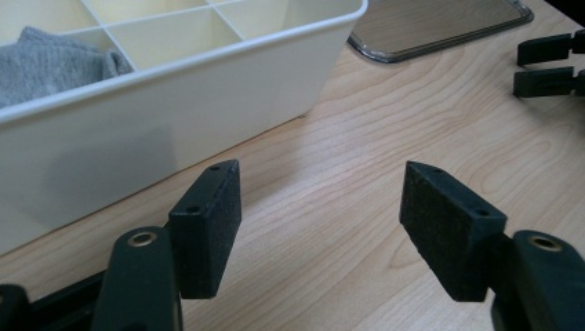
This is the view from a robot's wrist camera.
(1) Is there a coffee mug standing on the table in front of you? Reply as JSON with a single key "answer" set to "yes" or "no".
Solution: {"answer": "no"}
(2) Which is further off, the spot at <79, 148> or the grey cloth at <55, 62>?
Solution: grey cloth at <55, 62>
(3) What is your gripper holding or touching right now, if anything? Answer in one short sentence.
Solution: My gripper is not holding anything.
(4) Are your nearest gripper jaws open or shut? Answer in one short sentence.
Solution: The gripper jaws are open.
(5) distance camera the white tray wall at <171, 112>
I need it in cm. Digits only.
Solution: 11.5
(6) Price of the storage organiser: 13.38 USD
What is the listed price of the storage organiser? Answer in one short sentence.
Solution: The storage organiser is listed at 13.38 USD.
